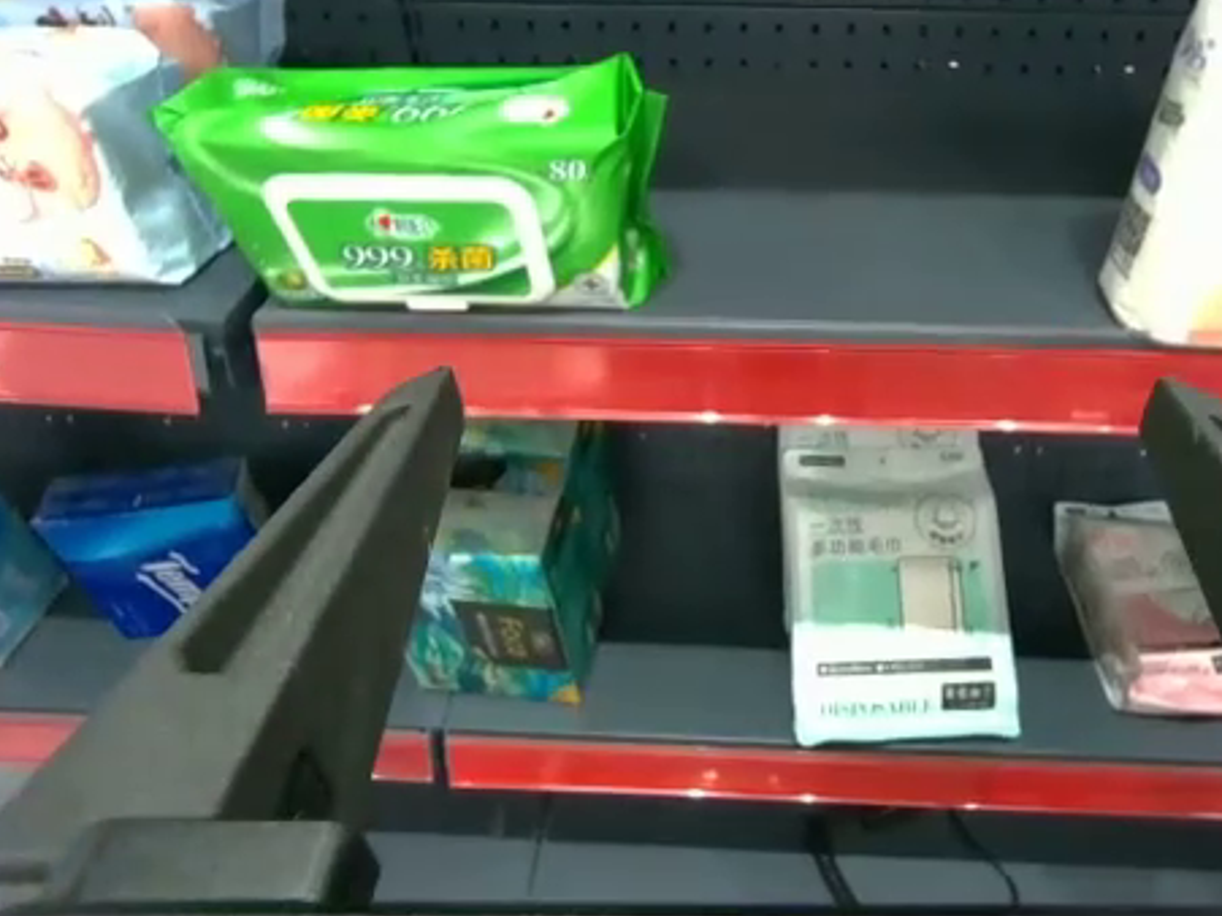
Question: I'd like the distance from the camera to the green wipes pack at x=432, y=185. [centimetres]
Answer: 36.4

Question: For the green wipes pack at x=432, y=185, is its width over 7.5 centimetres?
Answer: yes

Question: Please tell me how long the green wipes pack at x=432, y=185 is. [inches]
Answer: 7.3

